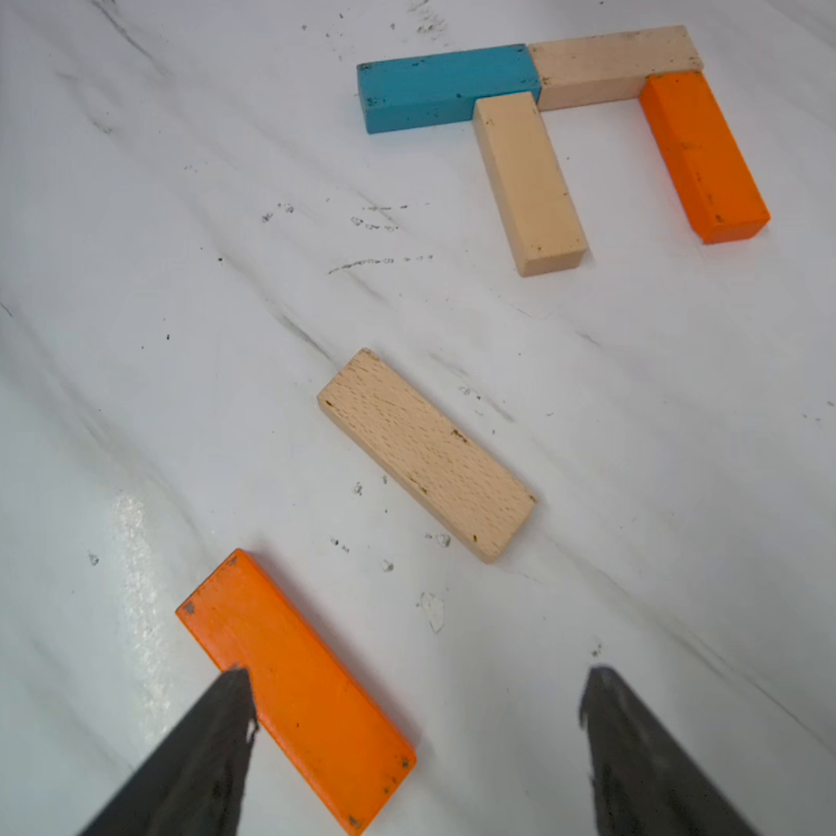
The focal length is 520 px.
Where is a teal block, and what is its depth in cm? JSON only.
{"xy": [413, 90], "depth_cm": 25.9}
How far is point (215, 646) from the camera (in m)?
0.175
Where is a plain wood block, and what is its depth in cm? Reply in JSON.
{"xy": [377, 408], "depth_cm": 20.3}
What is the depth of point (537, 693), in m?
0.185
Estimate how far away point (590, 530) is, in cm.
20.5
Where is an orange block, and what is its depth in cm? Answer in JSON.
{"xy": [341, 741], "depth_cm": 16.7}
